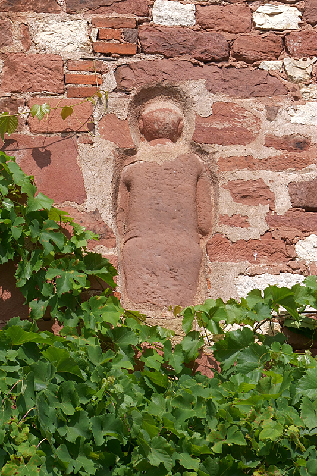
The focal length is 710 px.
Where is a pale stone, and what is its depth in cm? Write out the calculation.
Location: (265, 282)
Endpoints: (235, 286), (304, 276)
Size in the image = √((304 - 235)² + (286 - 276)²) = 70 px
True size ≈ 35.5 cm
Distance = focal length · true size / size in the image = 710 · 35.5 / 70 = 360.1 cm
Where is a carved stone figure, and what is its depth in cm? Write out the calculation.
Location: (163, 212)
Endpoints: (162, 303), (163, 102)
Size in the image = √((163 - 162)² + (303 - 102)²) = 201 px
True size ≈ 103.9 cm
Distance = focal length · true size / size in the image = 710 · 103.9 / 201 = 367.0 cm
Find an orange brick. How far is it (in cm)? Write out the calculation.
Location: (113, 22)
Endpoints: (91, 22), (135, 23)
Size in the image = √((135 - 91)² + (23 - 22)²) = 44 px
True size ≈ 23.2 cm
Distance = focal length · true size / size in the image = 710 · 23.2 / 44 = 374.4 cm
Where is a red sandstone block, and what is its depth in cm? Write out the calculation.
Location: (57, 118)
Endpoints: (28, 117), (91, 116)
Size in the image = √((91 - 28)² + (117 - 116)²) = 63 px
True size ≈ 32.8 cm
Distance = focal length · true size / size in the image = 710 · 32.8 / 63 = 369.7 cm
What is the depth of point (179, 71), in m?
3.783
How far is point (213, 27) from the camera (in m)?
3.843
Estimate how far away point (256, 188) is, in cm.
370.6
